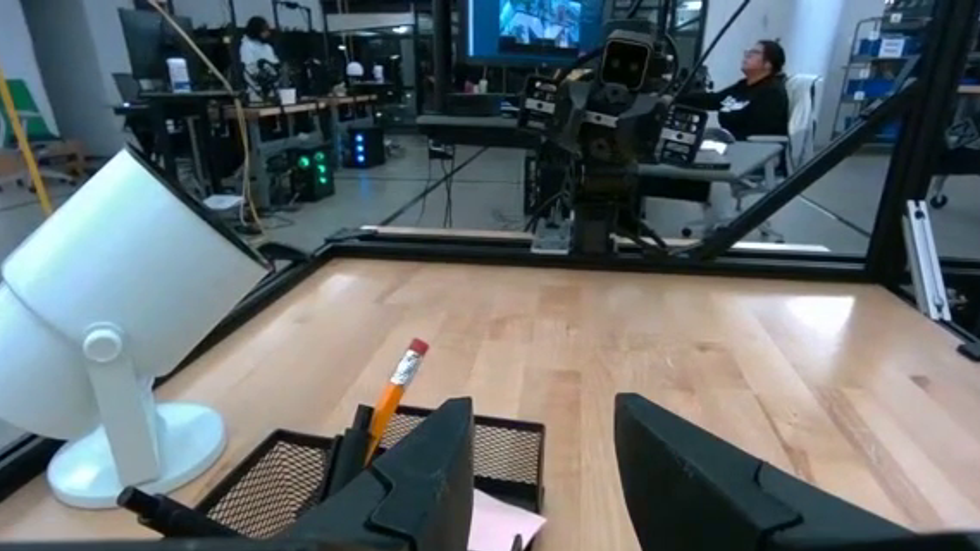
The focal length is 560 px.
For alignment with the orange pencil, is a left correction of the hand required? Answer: Yes.
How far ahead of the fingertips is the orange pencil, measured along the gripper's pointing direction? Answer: 102 millimeters.
